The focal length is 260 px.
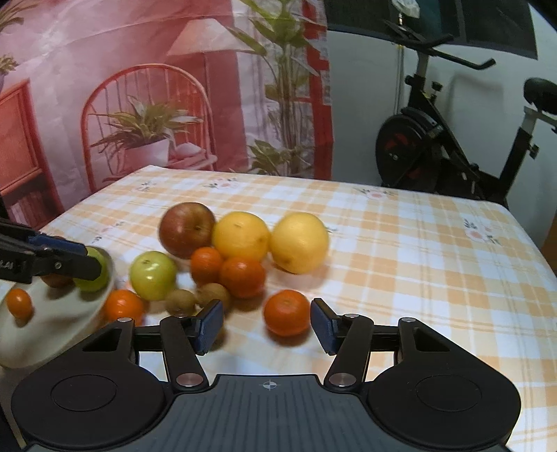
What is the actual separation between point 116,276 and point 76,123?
0.59 metres

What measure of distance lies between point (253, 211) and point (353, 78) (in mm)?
1284

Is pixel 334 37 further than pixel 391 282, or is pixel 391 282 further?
pixel 334 37

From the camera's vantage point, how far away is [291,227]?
22.9 cm

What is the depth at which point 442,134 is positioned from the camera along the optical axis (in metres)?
0.88

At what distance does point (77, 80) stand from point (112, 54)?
0.12 metres

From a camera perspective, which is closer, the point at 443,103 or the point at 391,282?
the point at 391,282

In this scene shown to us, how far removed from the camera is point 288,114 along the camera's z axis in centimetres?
86.3

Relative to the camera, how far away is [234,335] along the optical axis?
7.72 inches

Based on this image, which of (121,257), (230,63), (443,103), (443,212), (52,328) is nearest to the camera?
(52,328)

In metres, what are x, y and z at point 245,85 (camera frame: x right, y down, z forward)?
(-0.070, -0.520, 0.740)

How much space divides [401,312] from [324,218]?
0.17 metres

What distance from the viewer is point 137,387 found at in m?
0.05

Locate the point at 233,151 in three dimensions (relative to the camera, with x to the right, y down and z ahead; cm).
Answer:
(-11.5, -31.2, 84.5)

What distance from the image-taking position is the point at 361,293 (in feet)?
0.72

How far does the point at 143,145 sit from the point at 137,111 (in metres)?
0.11

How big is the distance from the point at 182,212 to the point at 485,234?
394mm

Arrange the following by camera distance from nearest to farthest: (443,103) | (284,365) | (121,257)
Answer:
(284,365) → (121,257) → (443,103)

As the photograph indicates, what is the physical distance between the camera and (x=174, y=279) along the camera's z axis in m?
0.23

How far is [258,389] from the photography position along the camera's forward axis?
53 millimetres

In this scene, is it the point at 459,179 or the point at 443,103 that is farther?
the point at 443,103

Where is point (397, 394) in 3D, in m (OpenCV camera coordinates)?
(0.029, 0.034, 0.046)

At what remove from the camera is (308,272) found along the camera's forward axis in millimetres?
233
